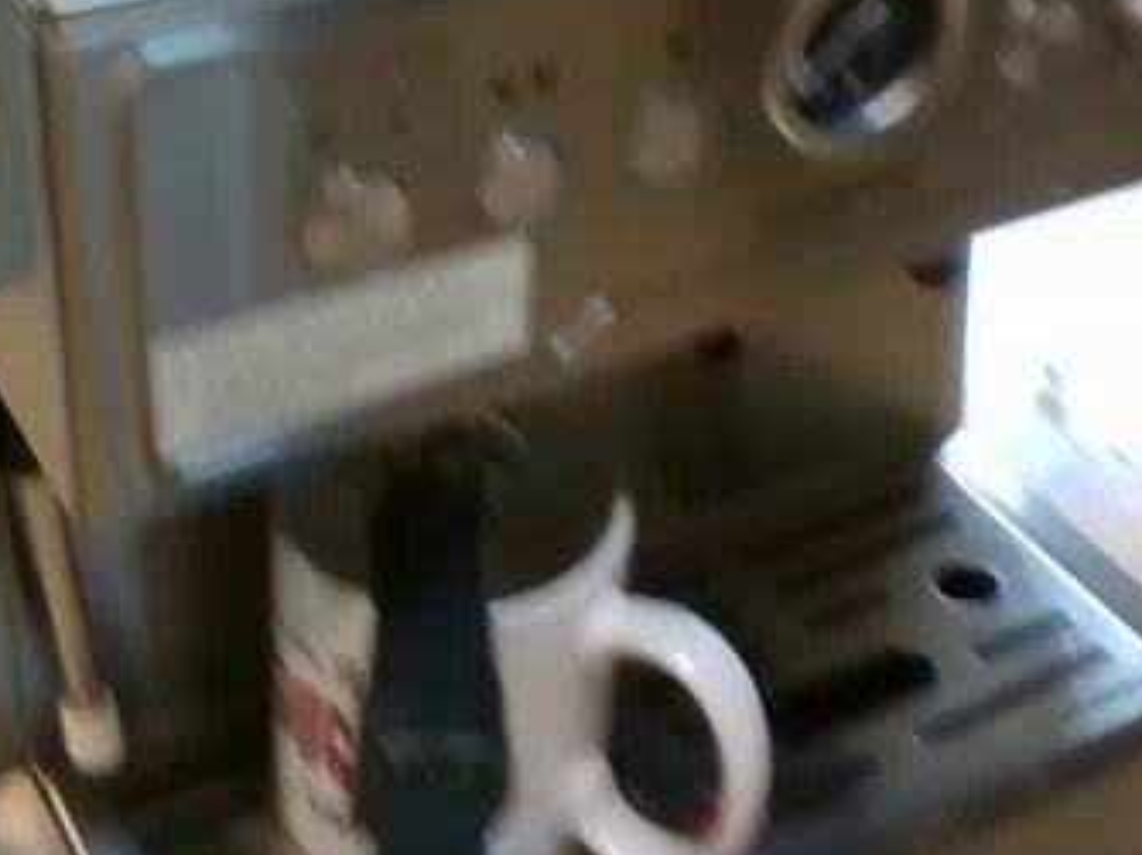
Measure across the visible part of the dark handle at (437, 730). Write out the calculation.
Physical size ~ 2.3 cm
Endpoints: (364, 730), (504, 730)
Size in the image = 504 - 364 = 140 px
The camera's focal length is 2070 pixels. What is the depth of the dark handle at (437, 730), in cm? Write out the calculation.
Depth = focal length * physical size / size in the image = 2070 * 2.3 / 140 = 34.0 cm
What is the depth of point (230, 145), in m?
0.312
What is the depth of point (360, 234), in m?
0.335
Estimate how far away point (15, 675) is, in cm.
49.0
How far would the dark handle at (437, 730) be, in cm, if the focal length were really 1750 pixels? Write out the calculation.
Depth = focal length * physical size / size in the image = 1750 * 2.3 / 140 = 28.7 cm
